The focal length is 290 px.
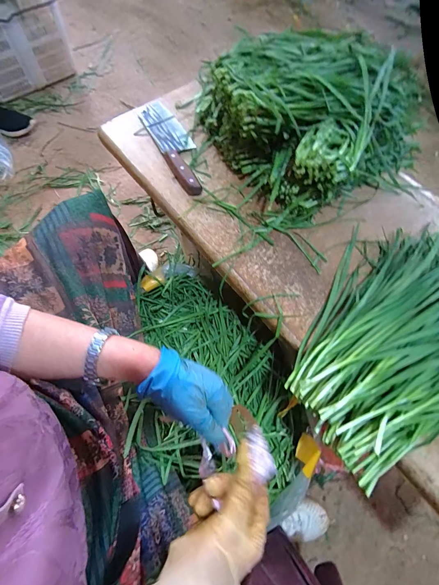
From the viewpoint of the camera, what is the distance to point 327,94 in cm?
47.3

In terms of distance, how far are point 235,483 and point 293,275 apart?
0.34 metres

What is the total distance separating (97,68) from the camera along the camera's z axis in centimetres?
136.2

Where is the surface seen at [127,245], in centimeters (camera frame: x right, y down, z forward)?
(-19.6, -10.1, 60.9)

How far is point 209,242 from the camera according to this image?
529 mm

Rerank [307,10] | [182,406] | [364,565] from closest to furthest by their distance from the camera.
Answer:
[182,406], [364,565], [307,10]

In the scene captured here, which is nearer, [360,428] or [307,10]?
[360,428]

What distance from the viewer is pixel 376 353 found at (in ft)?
1.25

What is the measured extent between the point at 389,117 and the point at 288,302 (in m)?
0.40

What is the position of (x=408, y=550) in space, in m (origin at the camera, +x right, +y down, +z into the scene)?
(0.466, 0.636, 0.703)

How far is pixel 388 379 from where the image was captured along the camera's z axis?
37.8 centimetres

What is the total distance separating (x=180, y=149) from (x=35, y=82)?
1.20 metres

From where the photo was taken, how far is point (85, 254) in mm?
446

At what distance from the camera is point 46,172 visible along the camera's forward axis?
112.6 centimetres

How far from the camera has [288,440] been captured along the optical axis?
51.4cm

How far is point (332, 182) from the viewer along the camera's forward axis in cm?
46.0

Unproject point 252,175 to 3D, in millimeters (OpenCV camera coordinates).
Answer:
(66, -233, 568)

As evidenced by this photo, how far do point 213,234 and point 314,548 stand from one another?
0.78m

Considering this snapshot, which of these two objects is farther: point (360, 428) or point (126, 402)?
point (126, 402)

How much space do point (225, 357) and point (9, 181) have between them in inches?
44.62

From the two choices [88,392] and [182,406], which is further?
[88,392]

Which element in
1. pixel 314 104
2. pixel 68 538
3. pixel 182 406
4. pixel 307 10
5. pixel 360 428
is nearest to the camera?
pixel 68 538

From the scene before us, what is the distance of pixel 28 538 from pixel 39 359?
14.7 cm
